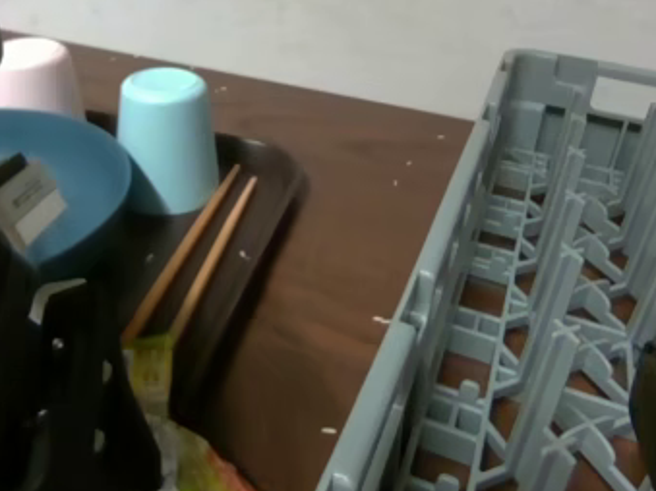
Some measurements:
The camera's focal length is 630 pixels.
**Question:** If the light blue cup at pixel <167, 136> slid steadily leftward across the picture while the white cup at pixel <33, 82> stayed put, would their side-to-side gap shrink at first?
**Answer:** Yes

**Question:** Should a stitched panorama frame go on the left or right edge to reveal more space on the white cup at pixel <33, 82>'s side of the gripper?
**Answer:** Left

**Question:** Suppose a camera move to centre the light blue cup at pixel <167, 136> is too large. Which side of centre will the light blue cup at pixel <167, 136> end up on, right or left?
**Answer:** Right

